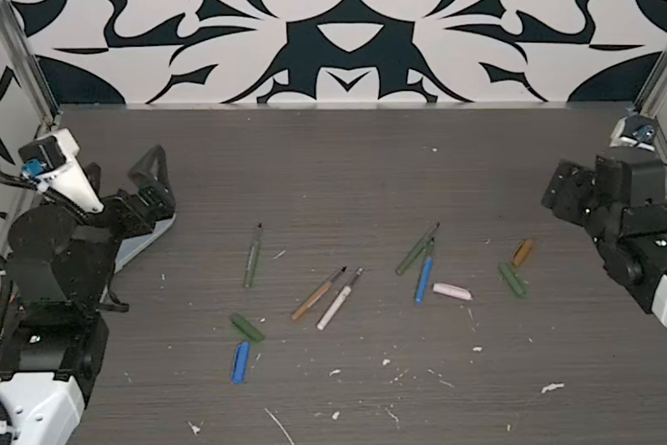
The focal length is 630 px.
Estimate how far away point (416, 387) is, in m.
0.891
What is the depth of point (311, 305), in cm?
96.4
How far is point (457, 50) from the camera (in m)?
1.212
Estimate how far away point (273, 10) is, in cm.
114.3
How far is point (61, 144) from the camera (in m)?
0.641
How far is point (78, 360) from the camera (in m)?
0.556
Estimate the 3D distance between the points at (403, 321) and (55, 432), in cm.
56.4
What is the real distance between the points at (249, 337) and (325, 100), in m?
0.540
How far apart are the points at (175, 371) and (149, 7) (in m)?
0.626
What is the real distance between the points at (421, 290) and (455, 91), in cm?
47.7
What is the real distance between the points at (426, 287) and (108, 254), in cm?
51.5
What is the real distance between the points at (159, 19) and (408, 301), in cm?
66.2
